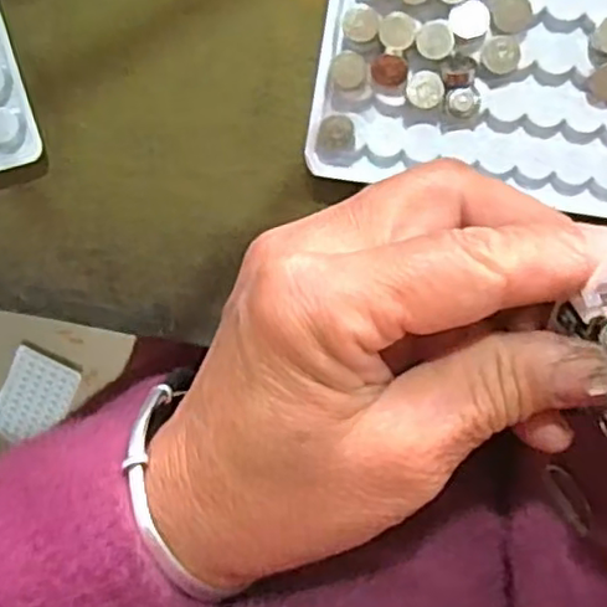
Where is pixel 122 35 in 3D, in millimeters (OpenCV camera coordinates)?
(-62, -91, 255)

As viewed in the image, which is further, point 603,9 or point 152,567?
point 603,9

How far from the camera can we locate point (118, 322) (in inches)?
10.63

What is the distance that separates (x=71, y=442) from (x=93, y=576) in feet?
0.135

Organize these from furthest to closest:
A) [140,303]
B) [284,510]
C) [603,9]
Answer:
1. [140,303]
2. [603,9]
3. [284,510]

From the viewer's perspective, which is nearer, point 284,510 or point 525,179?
point 284,510

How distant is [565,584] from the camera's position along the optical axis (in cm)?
26.0

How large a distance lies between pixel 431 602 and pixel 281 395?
0.103 meters

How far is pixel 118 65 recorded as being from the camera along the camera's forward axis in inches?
10.11

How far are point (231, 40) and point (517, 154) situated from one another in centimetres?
9.8

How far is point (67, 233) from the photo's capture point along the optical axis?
0.879 feet

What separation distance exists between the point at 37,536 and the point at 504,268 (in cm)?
14.0

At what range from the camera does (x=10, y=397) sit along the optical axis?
1.048 meters

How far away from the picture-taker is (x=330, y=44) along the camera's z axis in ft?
0.781

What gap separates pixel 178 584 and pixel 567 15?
0.645ft

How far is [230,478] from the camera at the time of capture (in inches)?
7.38

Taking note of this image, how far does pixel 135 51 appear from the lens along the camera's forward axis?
0.255m

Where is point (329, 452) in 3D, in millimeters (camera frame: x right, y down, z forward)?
(5, 34, 184)

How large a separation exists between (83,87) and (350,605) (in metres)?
0.184

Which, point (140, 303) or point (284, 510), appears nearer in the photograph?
point (284, 510)

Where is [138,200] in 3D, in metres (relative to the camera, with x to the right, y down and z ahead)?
(-0.058, -0.036, 0.264)

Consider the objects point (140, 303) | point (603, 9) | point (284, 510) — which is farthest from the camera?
point (140, 303)

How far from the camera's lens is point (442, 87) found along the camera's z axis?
9.30 inches
